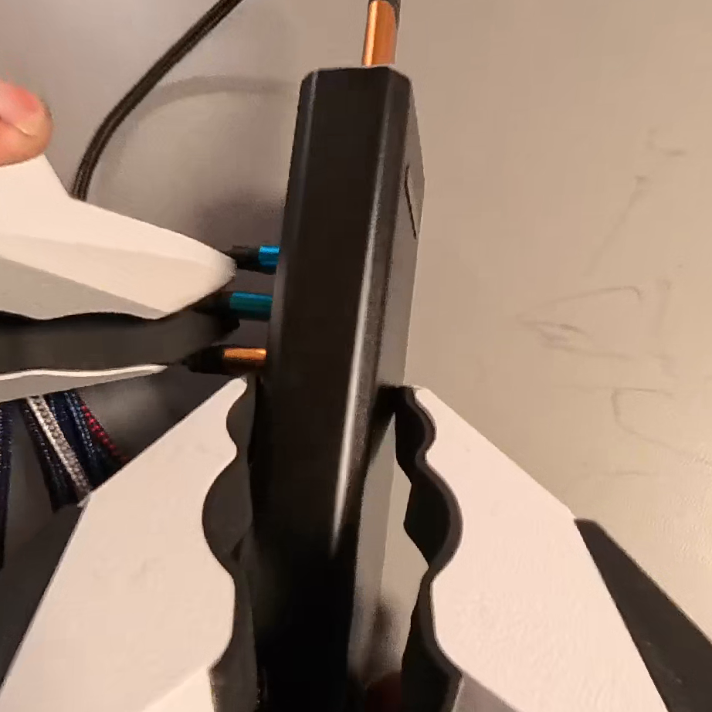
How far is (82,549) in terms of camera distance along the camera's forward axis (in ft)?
0.27

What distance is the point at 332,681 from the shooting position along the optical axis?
0.11m

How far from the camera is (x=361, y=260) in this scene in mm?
129

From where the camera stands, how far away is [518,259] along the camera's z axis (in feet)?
0.59
